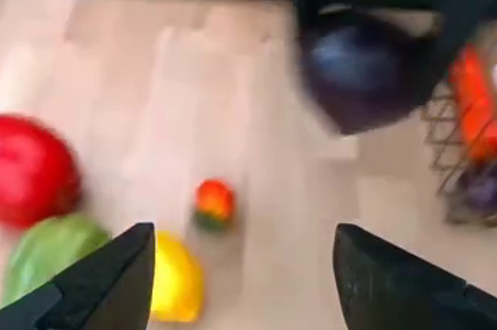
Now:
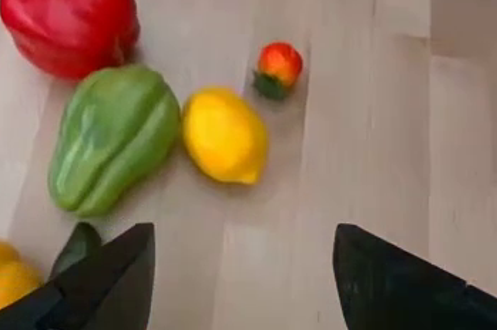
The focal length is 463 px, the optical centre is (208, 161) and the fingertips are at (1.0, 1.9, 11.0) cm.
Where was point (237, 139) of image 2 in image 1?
[173, 282]
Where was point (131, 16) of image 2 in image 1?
[73, 168]
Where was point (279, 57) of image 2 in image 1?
[213, 195]
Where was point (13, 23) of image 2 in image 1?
out of view
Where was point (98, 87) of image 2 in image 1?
[39, 239]
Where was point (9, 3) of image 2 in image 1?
out of view
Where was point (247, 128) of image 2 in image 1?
[181, 269]
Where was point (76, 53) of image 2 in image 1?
[21, 206]
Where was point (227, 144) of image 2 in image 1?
[164, 287]
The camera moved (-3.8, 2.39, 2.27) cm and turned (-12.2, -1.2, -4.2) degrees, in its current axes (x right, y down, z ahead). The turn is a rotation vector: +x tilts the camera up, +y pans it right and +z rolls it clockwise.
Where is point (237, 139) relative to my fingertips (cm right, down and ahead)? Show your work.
Match in image 1: (173, 282)
Lens distortion: small
Without the rotation = (173, 282) rotated by (12.2, 1.2, 4.2) degrees = (179, 178)
Shift in x = 179 − 237 = -58 px
Pixels from centre = 179 − 208 = -29 px
Depth = (focal length × move right − pixels from centre × move ahead) ÷ shift = (463 × (-3.8) − (-29) × 2.27) ÷ (-58) = (-1759.4 − (-65.83)) ÷ (-58) = -1693.57 ÷ (-58) = 29.2 cm
Right of the camera = (x − centre x) × depth ÷ focal length = (237 − 208) × 29.2 ÷ 463 = 1.8 cm
Down from the camera = (y − centre y) × depth ÷ focal length = (139 − 161) × 29.2 ÷ 463 = -1.4 cm
Offset = (right, down, depth) − fingertips = (1.8, -1.4, 29.2) − (1.0, 1.9, 11.0) = (0.8, -3.3, 18.2) cm
Is that point where the fingertips would close? no
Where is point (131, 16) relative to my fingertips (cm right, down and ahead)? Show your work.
Match in image 1: (73, 168)
Lens distortion: small
Without the rotation = (73, 168) rotated by (12.2, 1.2, 4.2) degrees = (84, 59)
Shift in x = 84 − 131 = -47 px
Pixels from centre = 84 − 208 = -124 px
Depth = (focal length × move right − pixels from centre × move ahead) ÷ shift = (463 × (-3.8) − (-124) × 2.27) ÷ (-47) = (-1759.4 − (-281.48)) ÷ (-47) = -1477.92 ÷ (-47) = 31.4 cm
Right of the camera = (x − centre x) × depth ÷ focal length = (131 − 208) × 31.4 ÷ 463 = -5.2 cm
Down from the camera = (y − centre y) × depth ÷ focal length = (16 − 161) × 31.4 ÷ 463 = -9.8 cm
Offset = (right, down, depth) − fingertips = (-5.2, -9.8, 31.4) − (1.0, 1.9, 11.0) = (-6.2, -11.7, 20.4) cm
Is that point where the fingertips would close? no
